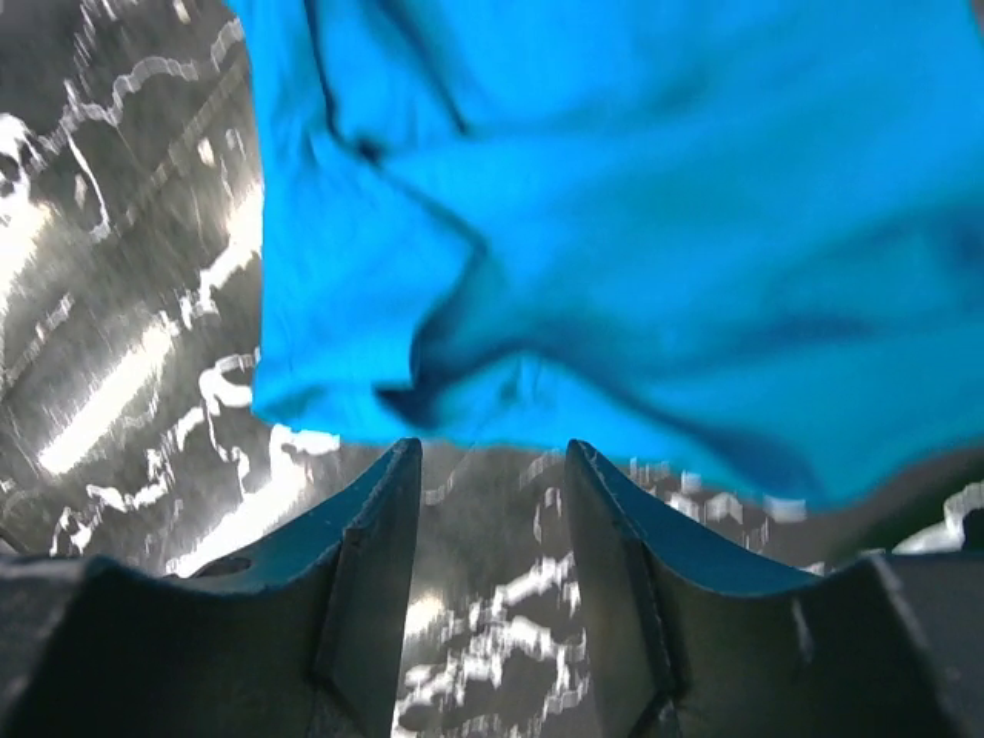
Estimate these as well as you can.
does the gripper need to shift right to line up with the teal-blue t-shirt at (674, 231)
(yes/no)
Yes.
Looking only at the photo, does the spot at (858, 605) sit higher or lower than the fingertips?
Lower.
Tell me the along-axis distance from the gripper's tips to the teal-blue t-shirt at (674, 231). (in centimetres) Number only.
7.4
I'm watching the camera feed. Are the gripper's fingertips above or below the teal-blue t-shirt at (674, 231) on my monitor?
Below.
